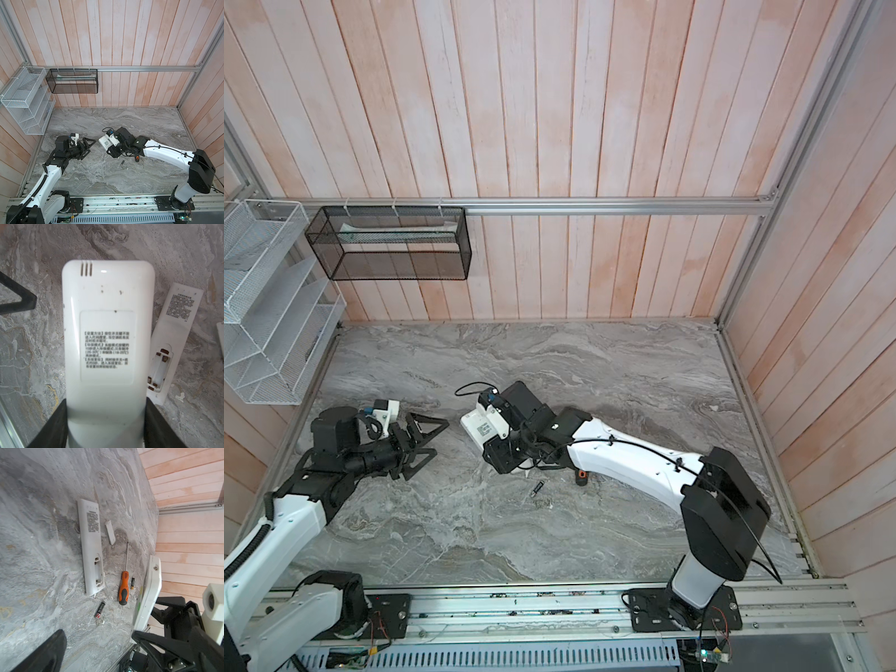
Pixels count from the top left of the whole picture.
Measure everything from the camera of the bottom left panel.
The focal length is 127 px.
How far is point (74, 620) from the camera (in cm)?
25.4
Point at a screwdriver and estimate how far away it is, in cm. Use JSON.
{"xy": [123, 588], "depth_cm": 40.5}
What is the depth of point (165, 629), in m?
0.235
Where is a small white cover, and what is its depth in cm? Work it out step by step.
Location: (110, 532)
Endpoints: (107, 521), (113, 544)
Apparent span = sqrt((113 - 107)^2 + (544 - 521)^2) = 24 px
True span: about 6.2 cm
Depth = focal length * true span / apparent span = 127 * 6.2 / 24 = 32.8 cm
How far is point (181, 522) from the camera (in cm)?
84.1
